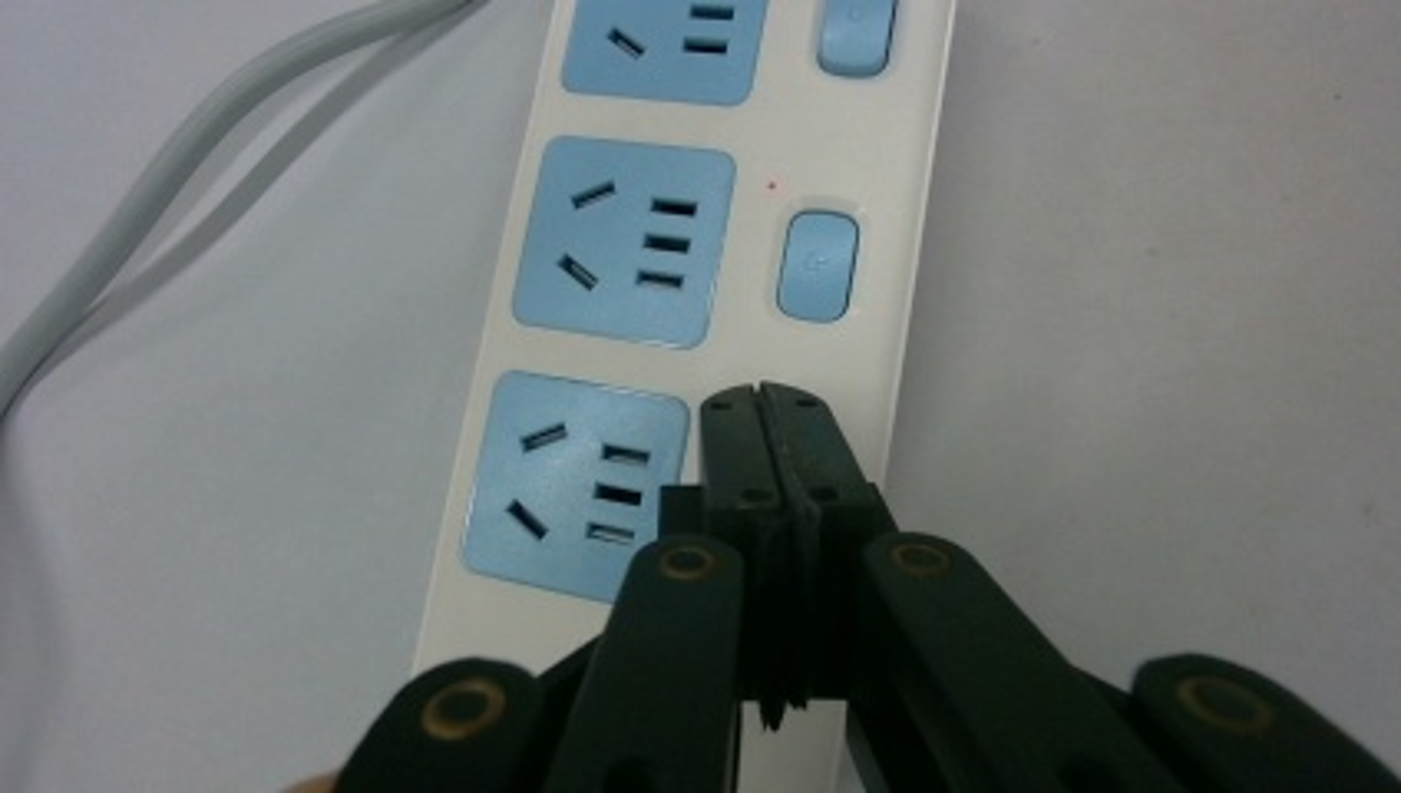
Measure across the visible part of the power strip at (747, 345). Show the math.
Actual span ≈ 6.8 cm
Edge pixels: (494, 298), (897, 373)
Span in the image = √((897 - 494)² + (373 - 298)²) = 410 px
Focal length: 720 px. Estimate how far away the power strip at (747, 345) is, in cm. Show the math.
Depth = focal length · actual span / span in the image = 720 · 6.8 / 410 = 11.9 cm
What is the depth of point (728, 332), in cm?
11.5
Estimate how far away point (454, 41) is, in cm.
16.6
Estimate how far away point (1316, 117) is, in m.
0.132
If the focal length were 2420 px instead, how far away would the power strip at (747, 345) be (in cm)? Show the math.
Depth = focal length · actual span / span in the image = 2420 · 6.8 / 410 = 40.1 cm
